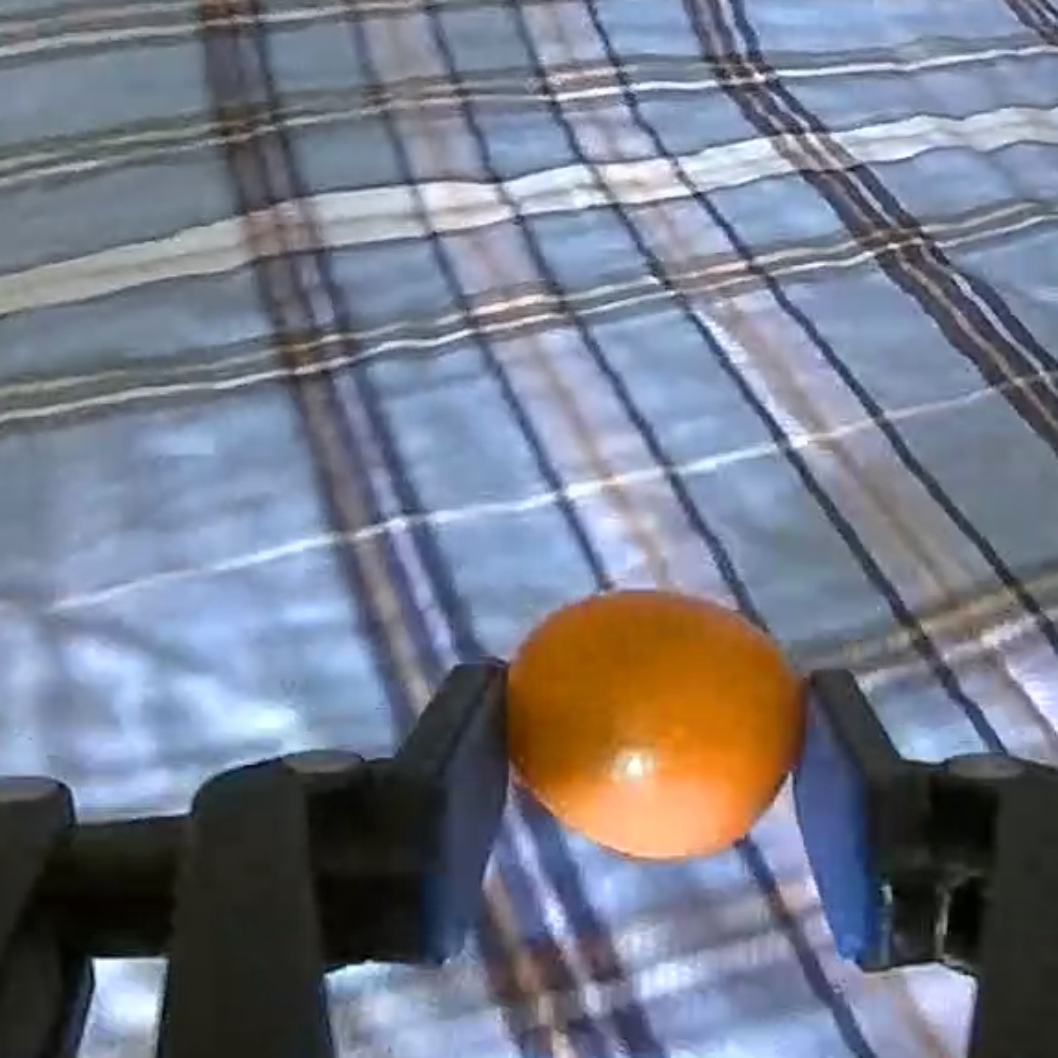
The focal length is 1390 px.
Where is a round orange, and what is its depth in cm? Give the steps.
Position in the image: (651, 717)
Edges: (654, 590), (654, 858)
Size in pixels = 858 - 590 = 268 px
Actual size ≈ 2.9 cm
Depth = focal length * actual size / size in pixels = 1390 * 2.9 / 268 = 15.0 cm
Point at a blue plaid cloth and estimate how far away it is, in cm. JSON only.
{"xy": [87, 367], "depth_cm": 25.4}
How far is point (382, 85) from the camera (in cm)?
32.4
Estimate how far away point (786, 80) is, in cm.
34.8
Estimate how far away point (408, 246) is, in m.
0.29
